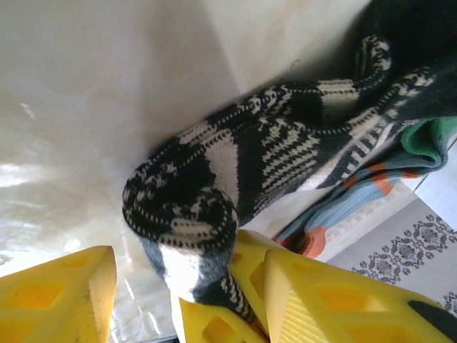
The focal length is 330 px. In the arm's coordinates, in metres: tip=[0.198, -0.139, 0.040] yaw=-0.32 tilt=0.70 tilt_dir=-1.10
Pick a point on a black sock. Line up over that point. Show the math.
Black sock: at (277, 149)
Going straight down, the gripper lands at: (189, 264)
Gap right in the image ≈ 0.040 m
Gap up in the image ≈ 0.010 m
Image right, in the arm's axes = (cos(yaw), sin(yaw)) = (cos(-0.32), sin(-0.32)) = (0.949, -0.315)
Image up, in the arm's axes = (-sin(yaw), cos(yaw)) = (0.315, 0.949)
Move = gap right · image right + gap up · image up = 0.040 · (0.949, -0.315) + 0.010 · (0.315, 0.949) = (0.041, -0.003) m
New position = tip + move = (0.198, -0.139) + (0.041, -0.003) = (0.239, -0.142) m
Distance to move = √(0.041² + (-0.003)²) = 0.041 m
Lined up already (within 0.02 m)? 0.041 ≥ 0.02, so no
